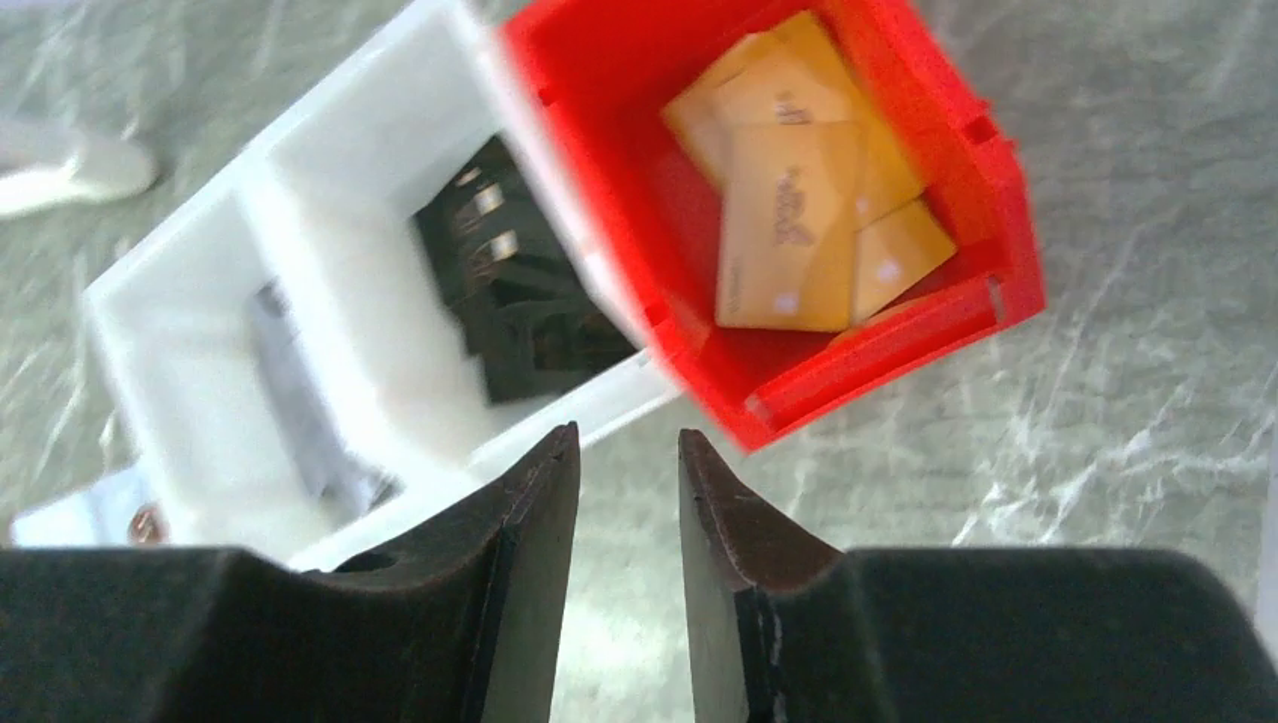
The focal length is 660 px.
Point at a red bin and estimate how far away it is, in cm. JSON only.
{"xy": [609, 56], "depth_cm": 26.1}
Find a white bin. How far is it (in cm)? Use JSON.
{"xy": [294, 219], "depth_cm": 27.2}
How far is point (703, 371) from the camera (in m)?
0.222
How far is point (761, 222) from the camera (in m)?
0.276
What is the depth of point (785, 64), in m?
0.276
